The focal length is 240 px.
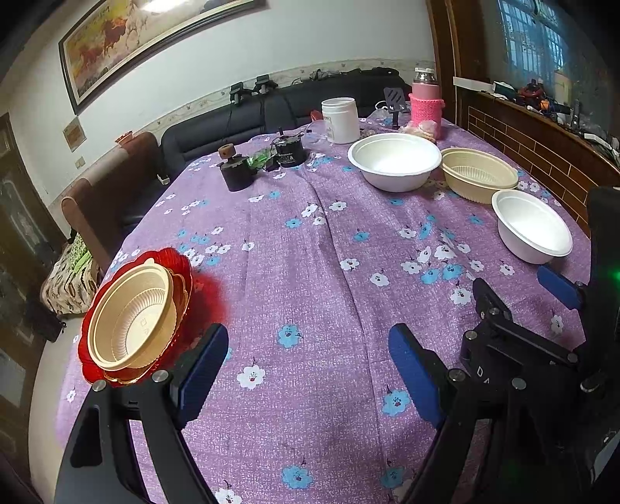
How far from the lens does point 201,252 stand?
33.1 centimetres

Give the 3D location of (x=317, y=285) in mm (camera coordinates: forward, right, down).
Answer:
(250, 9, 25)

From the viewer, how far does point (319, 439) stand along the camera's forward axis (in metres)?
0.144

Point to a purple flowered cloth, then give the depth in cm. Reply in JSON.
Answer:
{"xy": [310, 252], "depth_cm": 28.5}

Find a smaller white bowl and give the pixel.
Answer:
(533, 226)

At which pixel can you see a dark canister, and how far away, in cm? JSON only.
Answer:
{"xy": [289, 149], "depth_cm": 45.7}

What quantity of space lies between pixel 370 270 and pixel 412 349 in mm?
165

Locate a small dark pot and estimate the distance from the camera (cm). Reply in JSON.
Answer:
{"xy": [234, 169], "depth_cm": 42.3}

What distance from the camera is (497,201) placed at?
8.90 inches

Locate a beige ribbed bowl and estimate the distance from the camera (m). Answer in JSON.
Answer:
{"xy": [478, 173], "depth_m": 0.330}

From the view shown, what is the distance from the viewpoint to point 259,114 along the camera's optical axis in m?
1.278

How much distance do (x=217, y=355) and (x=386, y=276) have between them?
19.1 cm

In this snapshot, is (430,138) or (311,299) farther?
(430,138)

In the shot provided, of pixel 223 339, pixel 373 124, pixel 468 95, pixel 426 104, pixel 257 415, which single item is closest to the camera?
pixel 223 339

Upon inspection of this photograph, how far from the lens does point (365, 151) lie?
1.229 ft

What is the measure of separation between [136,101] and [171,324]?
82.96 inches

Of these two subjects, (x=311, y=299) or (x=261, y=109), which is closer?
(x=311, y=299)

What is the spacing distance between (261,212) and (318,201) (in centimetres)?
9.3

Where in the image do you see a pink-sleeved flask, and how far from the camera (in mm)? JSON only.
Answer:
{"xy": [423, 104], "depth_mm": 415}

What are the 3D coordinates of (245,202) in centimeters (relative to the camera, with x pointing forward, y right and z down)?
(39.8, -11.0, -10.1)

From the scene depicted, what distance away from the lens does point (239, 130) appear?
1.321m

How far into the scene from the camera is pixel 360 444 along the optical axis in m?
0.134

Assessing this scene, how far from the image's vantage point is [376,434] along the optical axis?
13.6 centimetres
